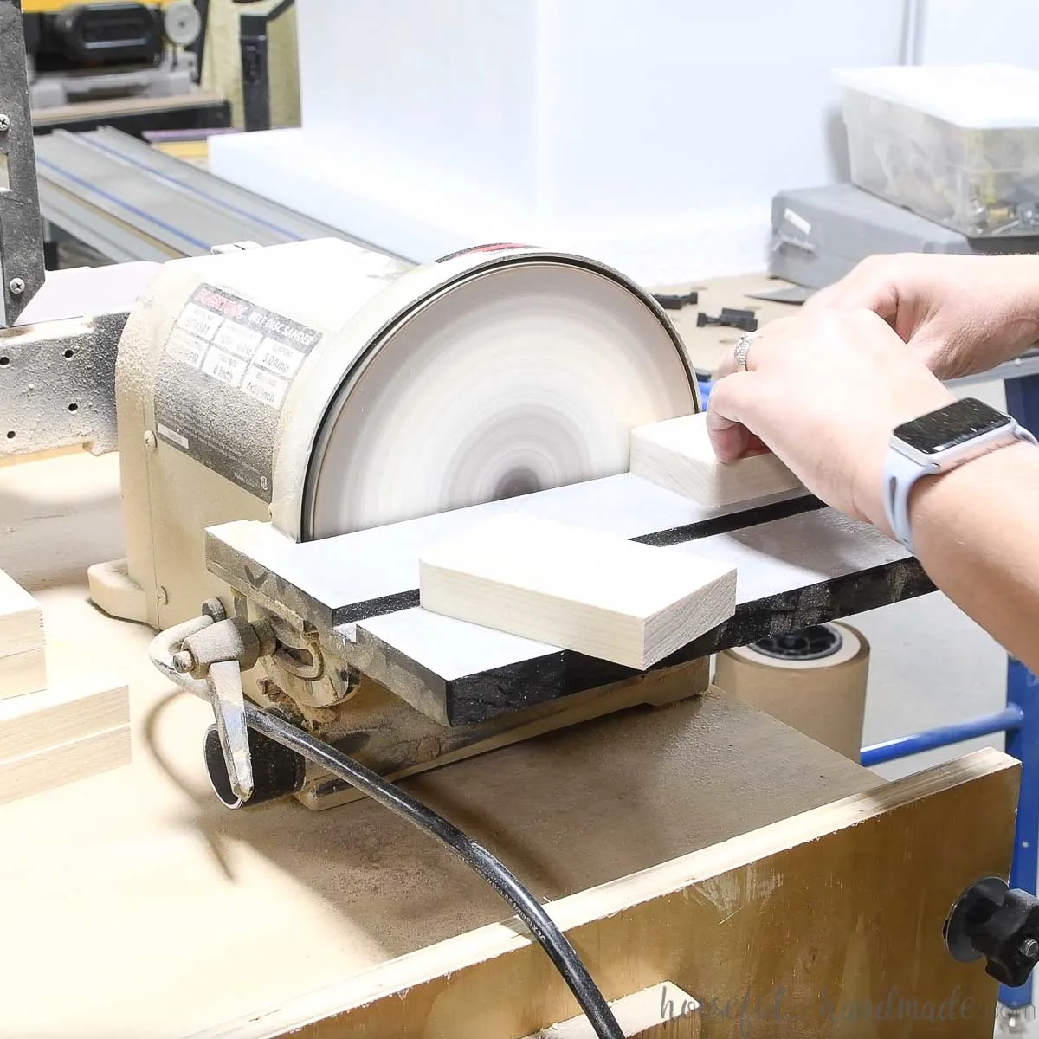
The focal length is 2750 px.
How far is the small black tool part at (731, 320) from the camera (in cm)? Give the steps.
Edges: (696, 316), (758, 321)
Real size ~ 4.8 cm
Apparent size = sqrt((758 - 696)**2 + (321 - 316)**2) = 62 px
Distance = focal length * real size / apparent size = 2750 * 4.8 / 62 = 212.9 cm
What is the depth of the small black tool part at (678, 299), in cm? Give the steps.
Edges: (654, 298), (698, 295)
Real size ~ 3.7 cm
Apparent size = sqrt((698 - 654)**2 + (298 - 295)**2) = 44 px
Distance = focal length * real size / apparent size = 2750 * 3.7 / 44 = 231.2 cm
